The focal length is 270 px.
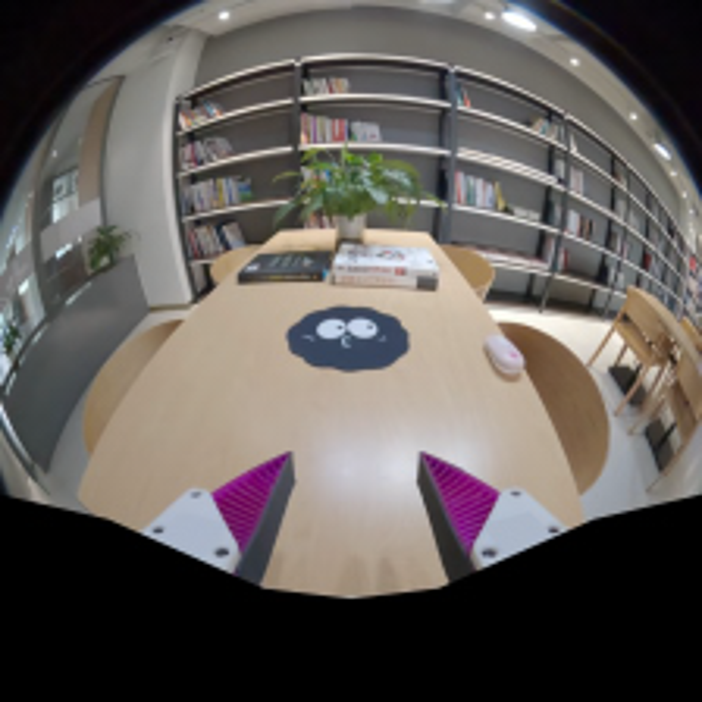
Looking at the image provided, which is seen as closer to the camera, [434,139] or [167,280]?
[434,139]

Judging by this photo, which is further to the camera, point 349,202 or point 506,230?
point 506,230

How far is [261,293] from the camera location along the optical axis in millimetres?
647

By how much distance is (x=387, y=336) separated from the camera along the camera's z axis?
0.49m

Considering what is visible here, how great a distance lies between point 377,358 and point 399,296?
0.24 metres

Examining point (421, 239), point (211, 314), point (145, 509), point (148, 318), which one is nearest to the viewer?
point (145, 509)

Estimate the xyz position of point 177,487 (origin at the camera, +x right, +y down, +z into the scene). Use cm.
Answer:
(-21.0, 16.5, 24.7)

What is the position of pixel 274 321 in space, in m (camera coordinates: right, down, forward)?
(-0.156, -0.059, 0.538)

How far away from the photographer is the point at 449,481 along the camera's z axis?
11.7cm

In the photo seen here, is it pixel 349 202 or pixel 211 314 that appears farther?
pixel 349 202

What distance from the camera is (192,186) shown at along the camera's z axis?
5.706 feet

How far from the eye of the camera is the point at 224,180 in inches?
68.26

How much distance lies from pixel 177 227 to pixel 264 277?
1.97 metres

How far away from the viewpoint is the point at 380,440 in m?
0.32

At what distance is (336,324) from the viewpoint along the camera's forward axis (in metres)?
0.52

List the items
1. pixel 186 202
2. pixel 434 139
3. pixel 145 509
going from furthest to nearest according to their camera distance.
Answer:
1. pixel 186 202
2. pixel 434 139
3. pixel 145 509

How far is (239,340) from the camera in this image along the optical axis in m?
0.49

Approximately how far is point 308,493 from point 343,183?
756 mm

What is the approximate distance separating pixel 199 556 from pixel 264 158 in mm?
2530

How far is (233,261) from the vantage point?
40.54 inches

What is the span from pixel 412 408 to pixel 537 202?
2.62 meters

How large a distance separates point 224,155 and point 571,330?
137.34 inches

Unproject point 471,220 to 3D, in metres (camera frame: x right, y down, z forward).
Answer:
(1.059, -1.141, 2.063)
